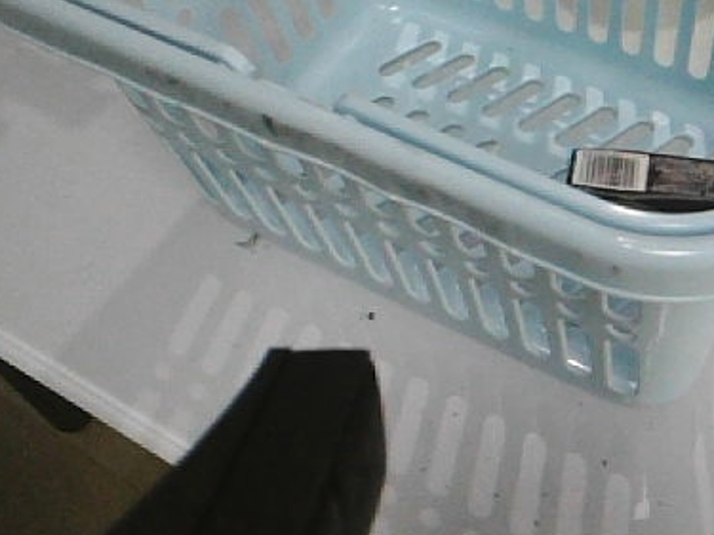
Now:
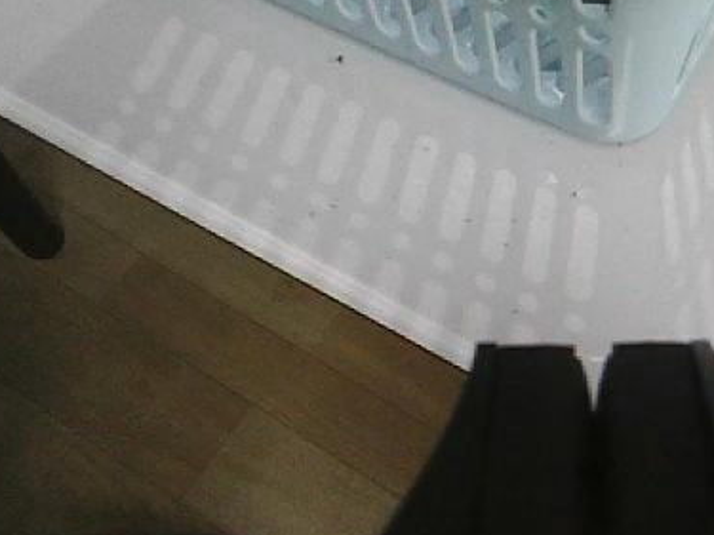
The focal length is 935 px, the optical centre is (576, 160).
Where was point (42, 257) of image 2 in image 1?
[69, 431]
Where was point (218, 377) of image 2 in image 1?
out of view
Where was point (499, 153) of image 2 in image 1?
[529, 415]
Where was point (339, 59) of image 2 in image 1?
[370, 316]
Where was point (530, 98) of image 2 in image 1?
[558, 365]
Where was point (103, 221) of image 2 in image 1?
hidden
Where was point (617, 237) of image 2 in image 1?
[650, 510]
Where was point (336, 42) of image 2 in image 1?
[367, 297]
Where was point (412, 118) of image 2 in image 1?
[441, 379]
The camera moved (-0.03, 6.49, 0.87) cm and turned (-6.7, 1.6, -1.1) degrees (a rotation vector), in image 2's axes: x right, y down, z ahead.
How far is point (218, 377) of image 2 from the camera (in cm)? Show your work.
Match in image 1: out of view, so can't triangulate
Depth by eye ≈ 111.4 cm
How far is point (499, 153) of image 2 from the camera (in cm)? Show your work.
Match in image 1: (529, 415)
Lens distortion: small
Corrected for the turn = (529, 415) rotated by (6.7, -1.6, 1.1) degrees = (500, 300)
Parallax in y = 300 − 153 = 147 px
Pixels from centre = 300 − 160 = 140 px
Depth = (focal length × move down − pixels from centre × move ahead) / parallax = (935 × 6.49 − 140 × 0.87) / 147 = (6068.15 − 121.8) / 147 = 5946.35 / 147 = 40.5 cm
